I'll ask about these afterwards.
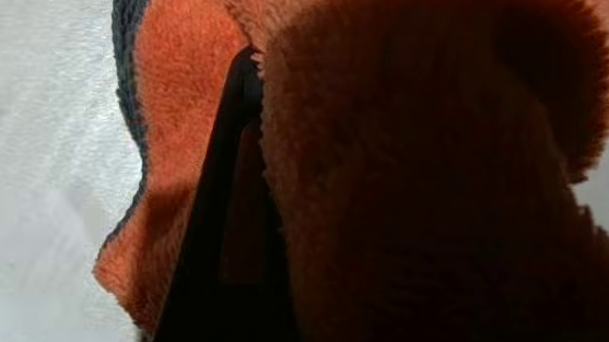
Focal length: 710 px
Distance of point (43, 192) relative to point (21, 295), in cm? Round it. Approx. 4 centimetres
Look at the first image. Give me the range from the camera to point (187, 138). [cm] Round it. Approx. 13 centimetres
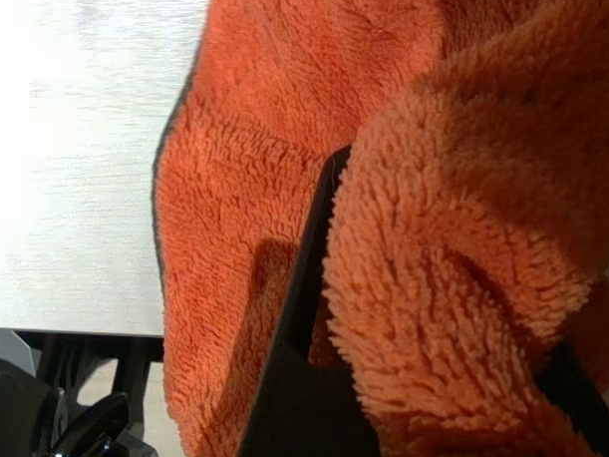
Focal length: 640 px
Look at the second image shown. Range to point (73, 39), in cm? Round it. Approx. 17 centimetres
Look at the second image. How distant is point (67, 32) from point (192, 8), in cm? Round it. Approx. 3 centimetres
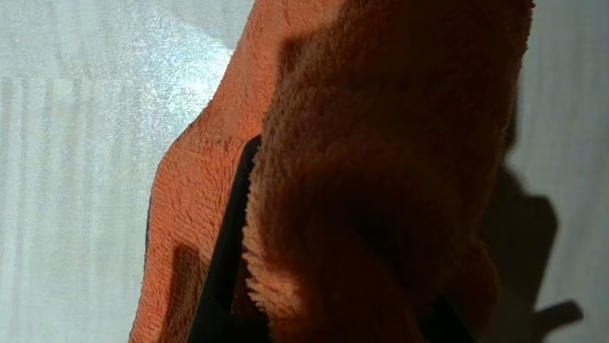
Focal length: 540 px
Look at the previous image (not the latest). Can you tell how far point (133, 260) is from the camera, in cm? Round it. Approx. 19 centimetres
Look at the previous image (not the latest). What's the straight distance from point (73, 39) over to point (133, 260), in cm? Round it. Approx. 6 centimetres
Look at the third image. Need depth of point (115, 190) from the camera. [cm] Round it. Approx. 23 centimetres
